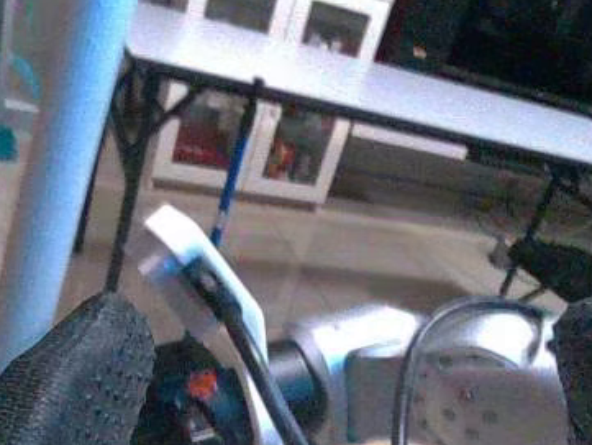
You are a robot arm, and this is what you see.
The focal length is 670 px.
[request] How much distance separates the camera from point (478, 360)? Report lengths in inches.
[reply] 11.0 inches
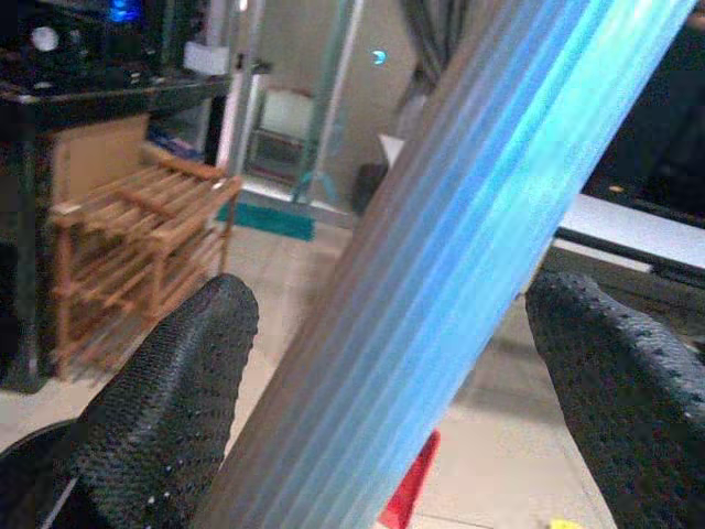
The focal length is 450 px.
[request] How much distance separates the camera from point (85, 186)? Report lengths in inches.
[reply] 38.7 inches
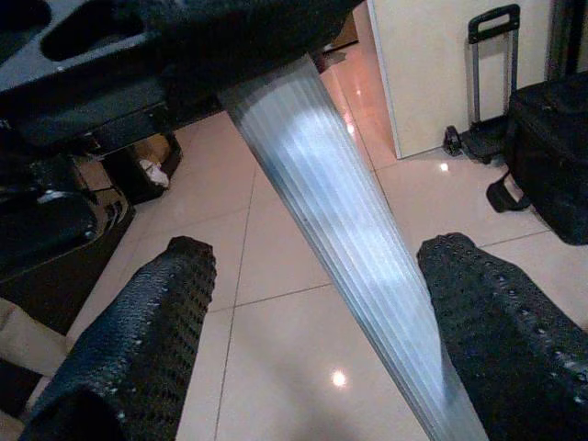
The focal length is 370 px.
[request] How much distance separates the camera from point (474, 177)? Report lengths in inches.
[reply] 40.7 inches
